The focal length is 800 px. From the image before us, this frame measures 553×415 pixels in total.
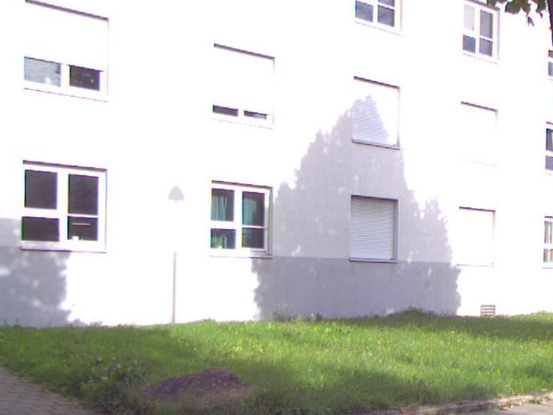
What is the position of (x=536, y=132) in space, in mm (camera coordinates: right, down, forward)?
(7562, -2094, 22828)

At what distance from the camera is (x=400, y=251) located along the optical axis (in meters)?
19.5

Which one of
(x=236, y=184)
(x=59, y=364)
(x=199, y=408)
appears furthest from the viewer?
(x=236, y=184)

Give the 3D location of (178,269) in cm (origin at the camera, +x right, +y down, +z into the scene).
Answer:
(-190, 121, 1598)

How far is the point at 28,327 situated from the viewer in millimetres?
13461

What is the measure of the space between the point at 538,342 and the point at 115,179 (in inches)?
323

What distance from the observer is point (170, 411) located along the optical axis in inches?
256

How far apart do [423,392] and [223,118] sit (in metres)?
10.1

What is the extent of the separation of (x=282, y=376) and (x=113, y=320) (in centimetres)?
758

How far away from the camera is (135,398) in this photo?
6.97 m

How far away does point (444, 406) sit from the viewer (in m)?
7.37

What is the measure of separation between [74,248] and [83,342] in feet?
11.2

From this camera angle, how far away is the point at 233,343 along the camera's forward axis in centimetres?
1204

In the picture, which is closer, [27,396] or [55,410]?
[55,410]

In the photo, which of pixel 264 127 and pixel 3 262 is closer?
pixel 3 262

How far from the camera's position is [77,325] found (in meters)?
14.7

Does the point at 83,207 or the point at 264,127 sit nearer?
the point at 264,127

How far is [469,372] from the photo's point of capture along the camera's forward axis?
30.4ft

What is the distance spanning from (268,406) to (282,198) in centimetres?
1122

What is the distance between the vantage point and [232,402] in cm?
630

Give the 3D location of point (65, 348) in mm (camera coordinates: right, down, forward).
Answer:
(-2702, 1762, 10474)

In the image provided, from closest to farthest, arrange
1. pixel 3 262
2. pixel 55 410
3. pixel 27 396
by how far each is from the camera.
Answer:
pixel 55 410 < pixel 27 396 < pixel 3 262

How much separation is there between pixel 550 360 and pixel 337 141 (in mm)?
9264
